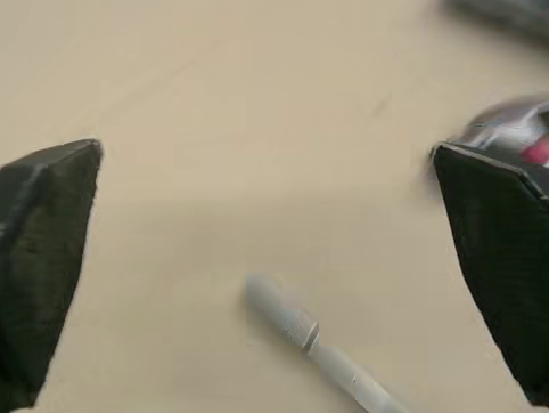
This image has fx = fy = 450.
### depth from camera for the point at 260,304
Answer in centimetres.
approximately 17.4 cm

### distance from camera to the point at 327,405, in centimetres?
approximately 14.8 cm

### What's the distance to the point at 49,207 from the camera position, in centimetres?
approximately 6.8 cm

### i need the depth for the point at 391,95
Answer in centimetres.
approximately 24.0 cm

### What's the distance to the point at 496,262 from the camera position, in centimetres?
approximately 7.9 cm

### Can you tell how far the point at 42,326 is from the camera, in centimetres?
approximately 6.7 cm

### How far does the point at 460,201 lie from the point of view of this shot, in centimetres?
approximately 9.0 cm

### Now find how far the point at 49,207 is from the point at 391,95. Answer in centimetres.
approximately 20.6 cm

